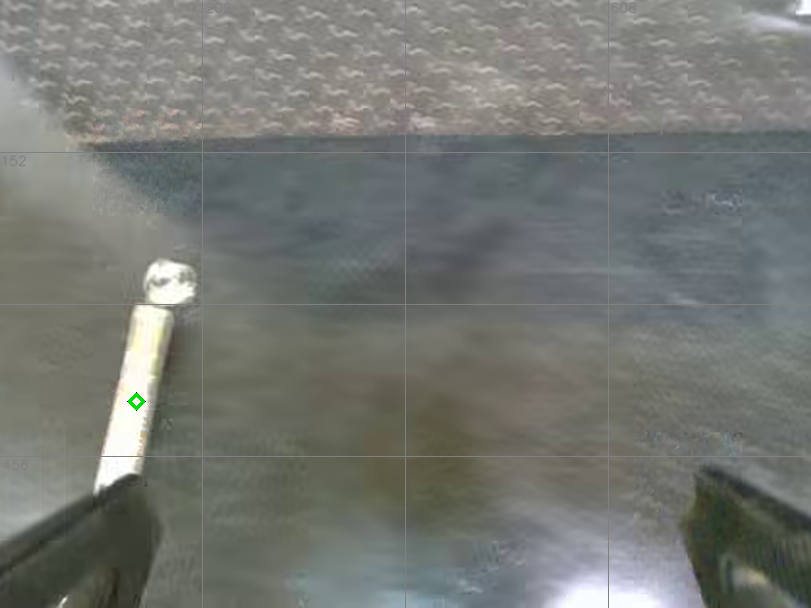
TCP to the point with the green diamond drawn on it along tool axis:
18.5 centimetres.
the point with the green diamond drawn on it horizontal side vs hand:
Left.
